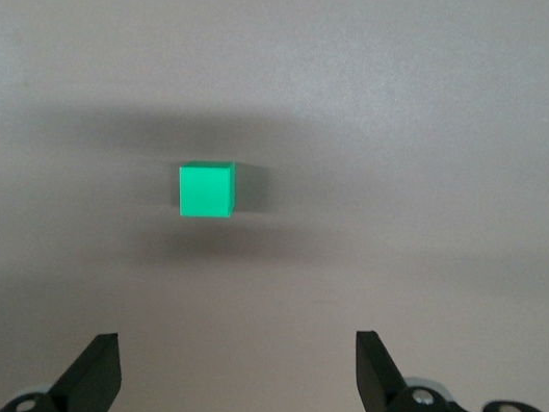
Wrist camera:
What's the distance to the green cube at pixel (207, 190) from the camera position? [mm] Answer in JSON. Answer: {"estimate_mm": 279}
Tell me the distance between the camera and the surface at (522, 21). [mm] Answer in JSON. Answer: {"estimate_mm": 282}
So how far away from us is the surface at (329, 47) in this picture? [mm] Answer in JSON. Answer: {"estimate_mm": 288}
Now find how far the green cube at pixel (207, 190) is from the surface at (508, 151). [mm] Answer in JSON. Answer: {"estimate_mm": 227}
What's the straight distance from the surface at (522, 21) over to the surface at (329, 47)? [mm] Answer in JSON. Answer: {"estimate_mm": 137}
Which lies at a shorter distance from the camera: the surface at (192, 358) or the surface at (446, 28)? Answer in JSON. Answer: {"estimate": "surface at (446, 28)"}
